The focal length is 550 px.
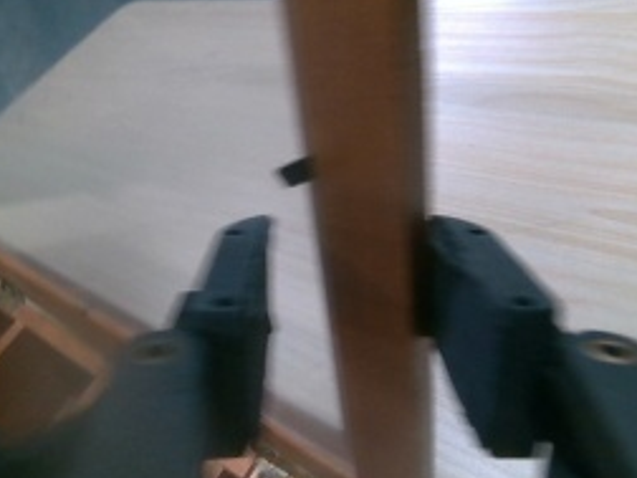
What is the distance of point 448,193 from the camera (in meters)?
0.283

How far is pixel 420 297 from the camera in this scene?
90 millimetres

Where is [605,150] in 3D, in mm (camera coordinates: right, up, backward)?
(140, 43, -270)

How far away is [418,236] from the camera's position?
0.279 ft

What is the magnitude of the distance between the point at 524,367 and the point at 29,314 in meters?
0.235

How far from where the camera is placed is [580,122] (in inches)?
11.26

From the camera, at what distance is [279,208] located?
95 mm

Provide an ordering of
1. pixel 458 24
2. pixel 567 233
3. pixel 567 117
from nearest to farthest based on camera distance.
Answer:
pixel 567 233 < pixel 567 117 < pixel 458 24

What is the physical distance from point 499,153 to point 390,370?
22.1cm

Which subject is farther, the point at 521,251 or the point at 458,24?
the point at 458,24

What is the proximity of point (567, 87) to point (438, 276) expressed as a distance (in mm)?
262

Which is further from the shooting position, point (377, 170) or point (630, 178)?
point (630, 178)

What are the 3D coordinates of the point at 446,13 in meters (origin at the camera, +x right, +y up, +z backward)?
(0.090, 0.160, -0.388)

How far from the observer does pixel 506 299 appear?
7.3cm

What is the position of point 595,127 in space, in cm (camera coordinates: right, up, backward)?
(14.0, 5.7, -28.0)

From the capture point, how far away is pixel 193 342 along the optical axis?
70mm

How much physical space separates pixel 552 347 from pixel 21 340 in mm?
242

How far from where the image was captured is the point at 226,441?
0.254 ft

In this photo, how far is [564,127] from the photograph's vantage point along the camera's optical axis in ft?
0.940

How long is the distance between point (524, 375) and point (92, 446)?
0.054 meters

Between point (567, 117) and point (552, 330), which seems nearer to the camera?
point (552, 330)

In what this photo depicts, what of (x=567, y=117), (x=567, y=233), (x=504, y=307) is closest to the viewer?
(x=504, y=307)

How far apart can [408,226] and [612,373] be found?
3.2cm
